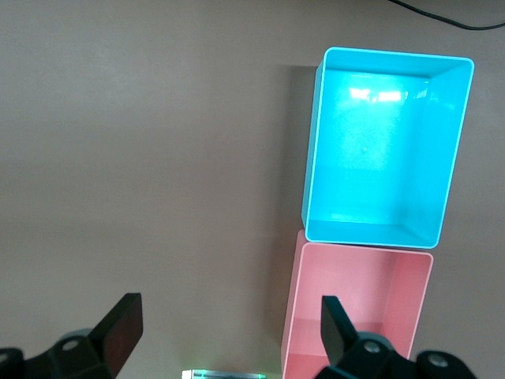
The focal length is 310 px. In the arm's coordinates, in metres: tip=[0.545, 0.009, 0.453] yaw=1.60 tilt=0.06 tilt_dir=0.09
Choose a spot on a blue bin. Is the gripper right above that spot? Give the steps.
Blue bin: at (312, 158)
Where the gripper would land: (245, 180)
Error right in the picture ≈ 0.118 m
Error up in the picture ≈ 0.047 m
Picture right, in the arm's axes = (cos(yaw), sin(yaw)) = (cos(1.60), sin(1.60)) = (-0.029, 1.000)
Picture up, in the arm's axes = (-sin(yaw), cos(yaw)) = (-1.000, -0.029)
Move = error right × picture right + error up × picture up = 0.118 × (-0.029, 1.000) + 0.047 × (-1.000, -0.029) = (-0.050, 0.117) m
Goal = tip + move = (0.545, 0.009) + (-0.050, 0.117) = (0.495, 0.126) m
Distance to move = √((-0.050)² + 0.117²) = 0.127 m
Lined up (within 0.02 m)? 0.127 ≥ 0.02, so no
